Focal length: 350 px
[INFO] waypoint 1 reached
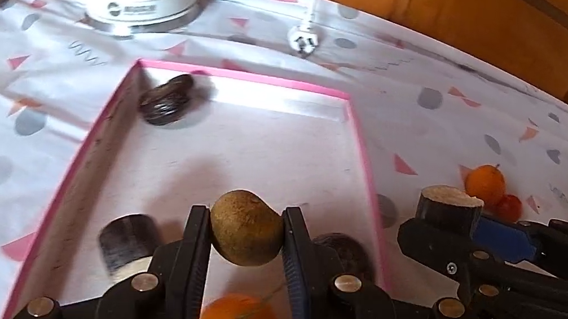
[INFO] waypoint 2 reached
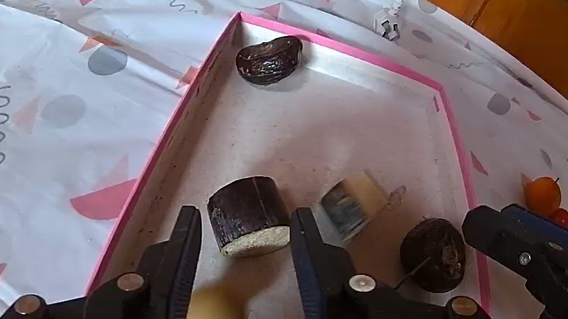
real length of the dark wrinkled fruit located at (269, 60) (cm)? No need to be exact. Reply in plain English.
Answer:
Physically, the dark wrinkled fruit located at (269, 60) is about 5 cm in length.
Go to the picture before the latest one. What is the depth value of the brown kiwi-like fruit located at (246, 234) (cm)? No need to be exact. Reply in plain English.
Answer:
Along the camera's viewing axis, the brown kiwi-like fruit located at (246, 234) is 11 cm out.
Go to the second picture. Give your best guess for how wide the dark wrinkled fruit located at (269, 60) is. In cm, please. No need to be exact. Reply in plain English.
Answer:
The dark wrinkled fruit located at (269, 60) is roughly 3 cm across.
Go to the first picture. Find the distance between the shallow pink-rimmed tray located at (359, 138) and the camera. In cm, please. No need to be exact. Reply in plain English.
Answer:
The shallow pink-rimmed tray located at (359, 138) has a depth from the camera of 25 cm.
